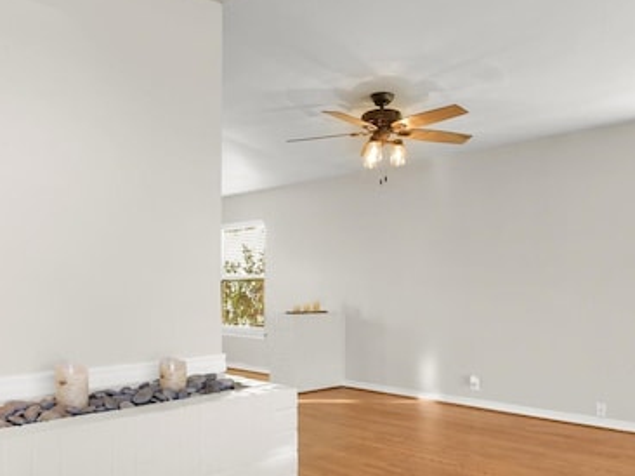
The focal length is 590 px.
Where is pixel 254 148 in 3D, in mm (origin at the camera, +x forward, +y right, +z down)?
(5893, -644, -864)

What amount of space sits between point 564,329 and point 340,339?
8.13ft

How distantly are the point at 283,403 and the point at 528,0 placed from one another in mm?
2312

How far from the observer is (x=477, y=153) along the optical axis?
6.05 metres

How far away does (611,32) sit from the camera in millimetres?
3476

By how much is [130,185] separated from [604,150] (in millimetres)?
4427

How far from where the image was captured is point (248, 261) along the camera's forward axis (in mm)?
8266

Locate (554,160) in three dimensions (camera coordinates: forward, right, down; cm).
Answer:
(556, 205, -65)

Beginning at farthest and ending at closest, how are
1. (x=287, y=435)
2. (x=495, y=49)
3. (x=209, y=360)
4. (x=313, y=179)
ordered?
(x=313, y=179)
(x=495, y=49)
(x=209, y=360)
(x=287, y=435)

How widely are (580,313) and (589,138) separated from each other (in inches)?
58.3

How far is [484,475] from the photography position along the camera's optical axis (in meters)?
3.71

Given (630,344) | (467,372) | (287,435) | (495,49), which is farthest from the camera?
(467,372)

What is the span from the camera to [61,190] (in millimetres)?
1917

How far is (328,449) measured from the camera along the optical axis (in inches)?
165

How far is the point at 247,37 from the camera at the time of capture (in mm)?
3373

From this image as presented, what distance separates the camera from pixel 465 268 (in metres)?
6.04

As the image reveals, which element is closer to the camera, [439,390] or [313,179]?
[439,390]

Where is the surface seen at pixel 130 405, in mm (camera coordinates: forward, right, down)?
(1690, -569, 510)

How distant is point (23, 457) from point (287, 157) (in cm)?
514

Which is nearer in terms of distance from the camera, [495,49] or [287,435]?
[287,435]

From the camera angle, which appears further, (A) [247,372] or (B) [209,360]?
(A) [247,372]

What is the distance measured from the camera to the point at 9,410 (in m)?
1.59

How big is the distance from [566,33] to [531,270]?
2.61 meters
